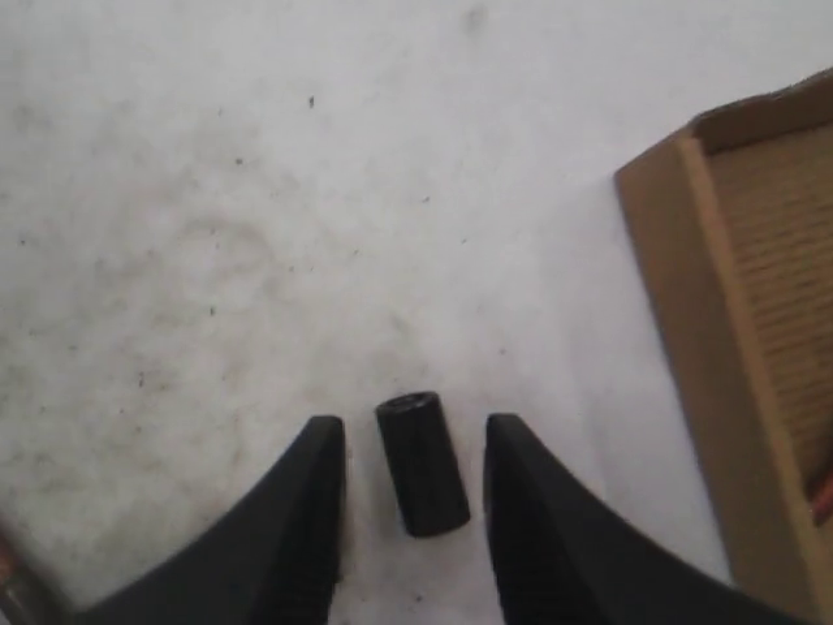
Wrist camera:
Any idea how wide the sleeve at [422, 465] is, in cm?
About 1.7 centimeters.
